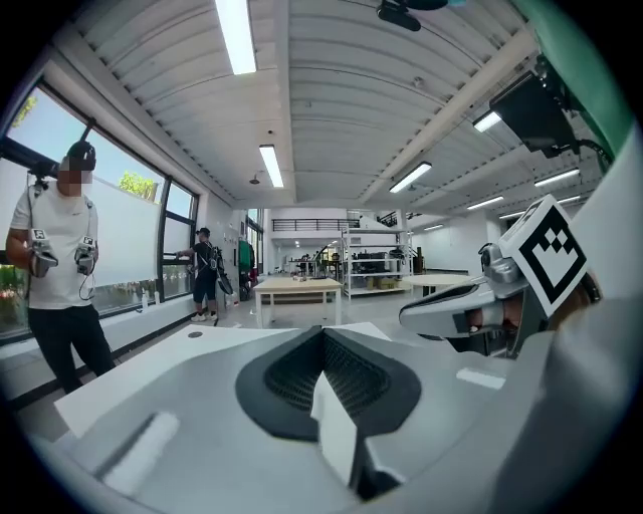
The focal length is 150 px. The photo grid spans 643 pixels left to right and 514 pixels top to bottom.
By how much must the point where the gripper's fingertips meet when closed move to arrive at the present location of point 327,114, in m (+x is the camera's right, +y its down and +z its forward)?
(0.088, -1.769, 1.387)

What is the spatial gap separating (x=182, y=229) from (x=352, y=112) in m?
3.399

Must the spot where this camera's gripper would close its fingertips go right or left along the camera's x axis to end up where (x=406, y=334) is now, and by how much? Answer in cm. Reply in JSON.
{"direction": "right", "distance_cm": 113.4}

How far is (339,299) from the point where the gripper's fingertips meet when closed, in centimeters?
162.5

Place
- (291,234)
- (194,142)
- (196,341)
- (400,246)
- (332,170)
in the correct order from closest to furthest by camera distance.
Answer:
(196,341) → (194,142) → (332,170) → (400,246) → (291,234)

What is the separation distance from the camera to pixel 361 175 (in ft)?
9.759

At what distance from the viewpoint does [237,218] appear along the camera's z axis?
4.365 metres

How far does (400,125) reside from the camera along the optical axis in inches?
61.82

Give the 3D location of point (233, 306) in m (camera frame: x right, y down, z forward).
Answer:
(-1.697, 1.075, 2.682)

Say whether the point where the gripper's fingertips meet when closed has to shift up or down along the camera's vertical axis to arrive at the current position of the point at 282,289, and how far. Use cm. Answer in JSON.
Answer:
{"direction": "down", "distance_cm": 33.3}

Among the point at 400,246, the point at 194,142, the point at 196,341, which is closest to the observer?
the point at 196,341

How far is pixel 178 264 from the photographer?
86.64 inches

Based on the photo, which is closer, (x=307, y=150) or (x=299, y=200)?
(x=307, y=150)

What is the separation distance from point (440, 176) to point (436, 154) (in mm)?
948

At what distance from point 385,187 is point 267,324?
387.3cm

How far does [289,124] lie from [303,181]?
5.878 ft

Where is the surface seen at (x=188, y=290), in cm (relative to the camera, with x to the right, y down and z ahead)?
(-262.1, 76.4, 243.7)

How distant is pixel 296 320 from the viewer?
2.380 metres

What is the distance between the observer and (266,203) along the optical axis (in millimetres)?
3938

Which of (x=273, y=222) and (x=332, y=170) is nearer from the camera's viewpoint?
(x=332, y=170)

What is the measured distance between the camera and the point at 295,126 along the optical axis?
5.540ft

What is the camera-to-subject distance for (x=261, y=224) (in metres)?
4.945

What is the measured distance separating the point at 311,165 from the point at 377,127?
1347 mm

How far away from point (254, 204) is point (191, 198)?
5.475 feet

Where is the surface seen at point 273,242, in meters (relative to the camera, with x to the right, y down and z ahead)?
(-1.543, -0.348, 5.012)

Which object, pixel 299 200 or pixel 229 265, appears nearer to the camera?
pixel 229 265

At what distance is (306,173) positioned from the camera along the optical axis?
9.472 feet
